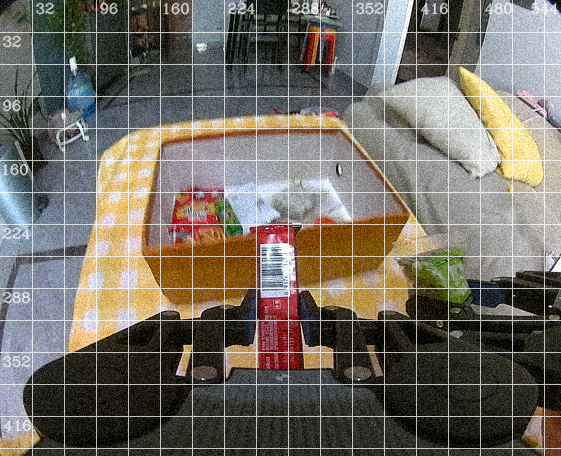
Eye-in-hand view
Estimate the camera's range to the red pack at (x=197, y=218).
356 mm
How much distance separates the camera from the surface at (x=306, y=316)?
115 mm
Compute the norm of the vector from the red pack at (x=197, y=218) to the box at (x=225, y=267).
124 mm
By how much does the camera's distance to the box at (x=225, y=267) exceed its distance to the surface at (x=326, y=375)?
204 mm
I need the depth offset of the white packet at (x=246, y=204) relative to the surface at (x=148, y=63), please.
-2474 mm
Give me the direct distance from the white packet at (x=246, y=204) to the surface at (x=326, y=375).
331 mm
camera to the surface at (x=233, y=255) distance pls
253 mm
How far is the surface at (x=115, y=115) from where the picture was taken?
1616 mm
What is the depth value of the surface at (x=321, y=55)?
2219 mm
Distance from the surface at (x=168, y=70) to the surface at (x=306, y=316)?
3393 mm
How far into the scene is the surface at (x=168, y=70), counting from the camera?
2477 mm
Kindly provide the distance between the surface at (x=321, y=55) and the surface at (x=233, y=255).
2749 mm
